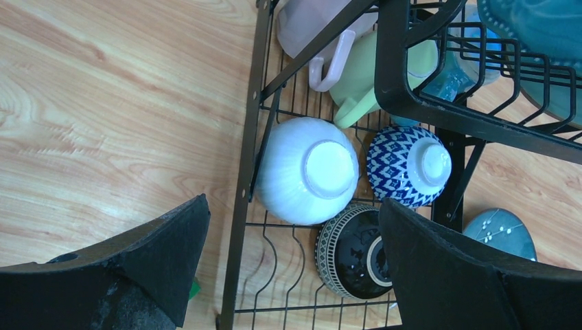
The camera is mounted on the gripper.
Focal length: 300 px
Which sits further from the lens, the white bowl seen at (308, 171) or the blue patterned bowl seen at (409, 157)?

the blue patterned bowl

gripper aperture needed for the white bowl seen at (308, 171)?

roughly 9.5 cm

How far into the scene is the green mug, counting from the camera?

roughly 32.2 cm

